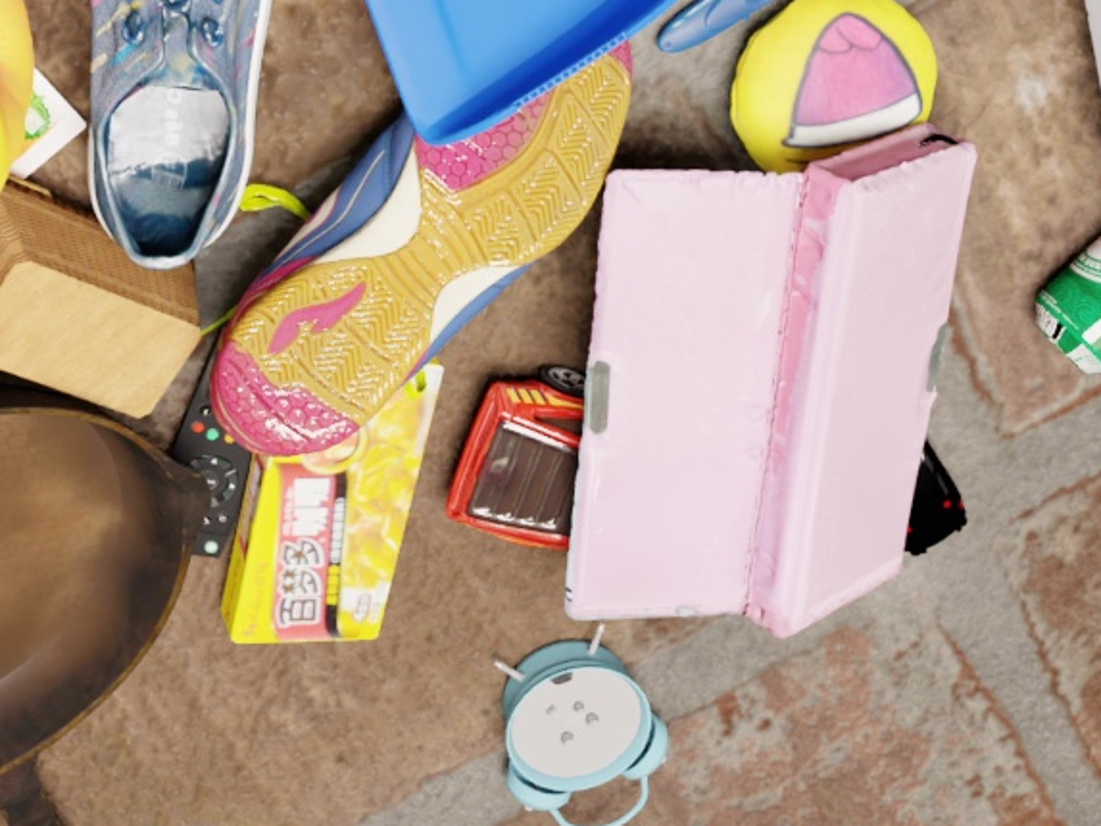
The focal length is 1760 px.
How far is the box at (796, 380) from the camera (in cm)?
77.4
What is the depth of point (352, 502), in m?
0.809
